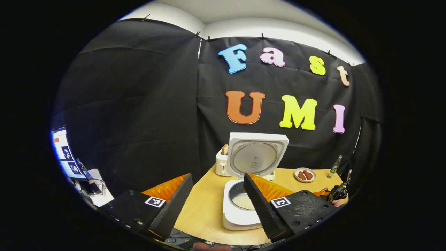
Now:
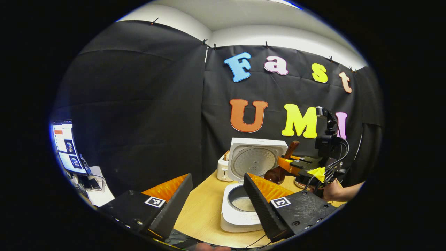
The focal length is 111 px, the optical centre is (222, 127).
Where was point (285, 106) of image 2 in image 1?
[283, 97]
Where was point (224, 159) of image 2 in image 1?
[222, 153]
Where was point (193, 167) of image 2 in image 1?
[190, 162]
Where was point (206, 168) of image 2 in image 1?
[204, 163]
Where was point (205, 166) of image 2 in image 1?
[203, 160]
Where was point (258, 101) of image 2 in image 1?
[255, 93]
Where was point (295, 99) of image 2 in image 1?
[293, 91]
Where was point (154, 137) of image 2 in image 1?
[150, 134]
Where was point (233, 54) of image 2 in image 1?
[228, 46]
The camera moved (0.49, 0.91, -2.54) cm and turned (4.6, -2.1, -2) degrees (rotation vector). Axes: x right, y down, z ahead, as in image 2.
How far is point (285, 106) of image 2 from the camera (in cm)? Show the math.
Match in image 1: (283, 97)
Lens distortion: too large to triangulate
Estimated depth ≈ 78.5 cm
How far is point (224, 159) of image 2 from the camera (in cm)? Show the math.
Match in image 1: (222, 153)
Lens distortion: too large to triangulate
Estimated depth ≈ 70.1 cm
